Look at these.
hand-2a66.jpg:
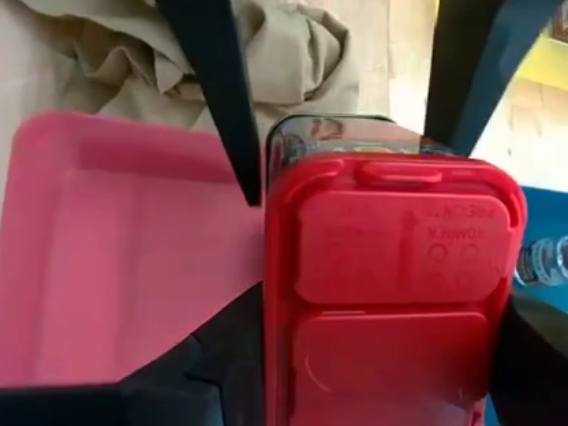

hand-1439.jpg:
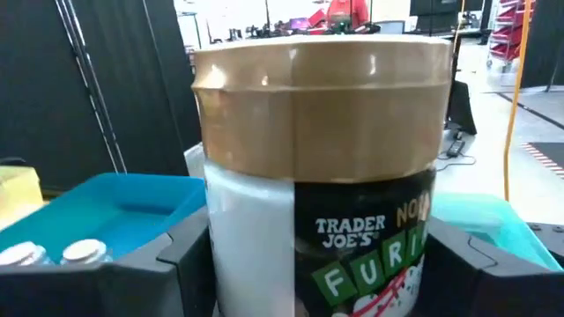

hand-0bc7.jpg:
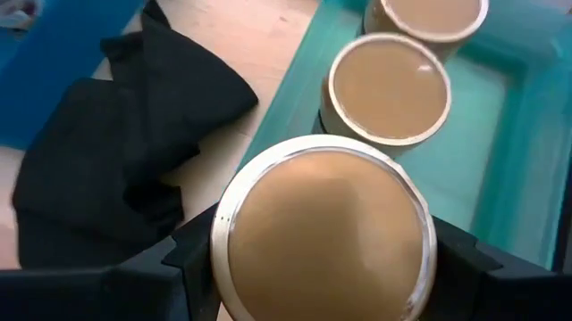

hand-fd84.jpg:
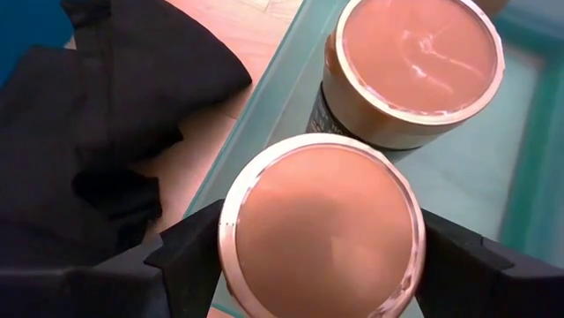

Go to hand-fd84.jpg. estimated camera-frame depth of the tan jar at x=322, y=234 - 7.3 cm.
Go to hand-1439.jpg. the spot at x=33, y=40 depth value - 109.3 cm.
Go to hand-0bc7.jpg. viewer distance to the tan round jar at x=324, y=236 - 6.9 cm.
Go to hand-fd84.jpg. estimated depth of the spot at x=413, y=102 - 8.7 cm.
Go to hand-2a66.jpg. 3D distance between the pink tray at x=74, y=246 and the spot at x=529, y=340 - 26.6 cm.
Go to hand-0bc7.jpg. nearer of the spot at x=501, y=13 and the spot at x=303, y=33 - The spot at x=501, y=13.
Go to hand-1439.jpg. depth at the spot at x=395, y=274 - 6.2 cm.
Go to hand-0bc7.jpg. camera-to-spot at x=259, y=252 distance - 6.9 cm.
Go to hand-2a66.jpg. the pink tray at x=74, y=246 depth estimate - 27.9 cm.
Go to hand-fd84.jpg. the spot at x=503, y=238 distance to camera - 18.2 cm.
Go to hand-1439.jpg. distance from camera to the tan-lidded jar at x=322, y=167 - 5.5 cm.
